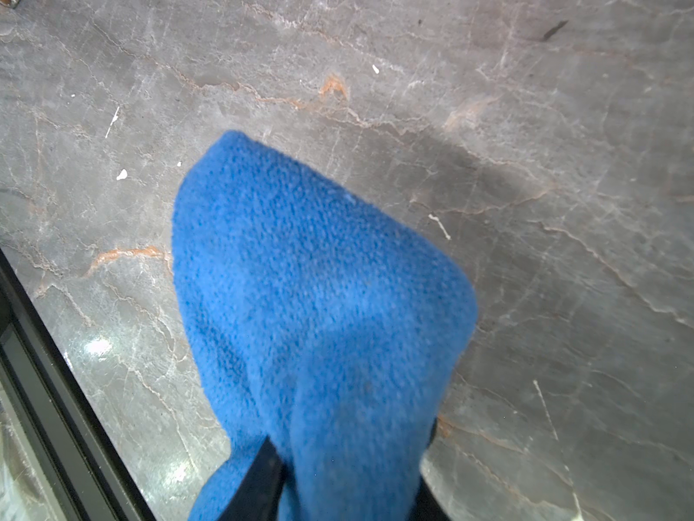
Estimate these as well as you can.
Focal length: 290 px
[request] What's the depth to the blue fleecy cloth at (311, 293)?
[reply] Depth: 2.8 inches.
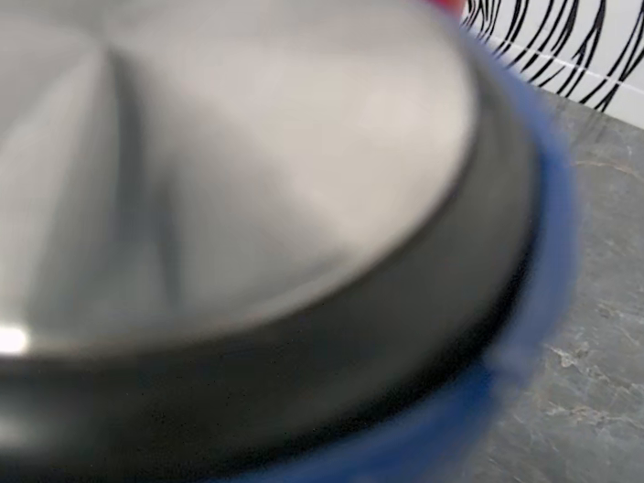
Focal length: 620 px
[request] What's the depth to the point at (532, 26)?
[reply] Depth: 22.4 inches.
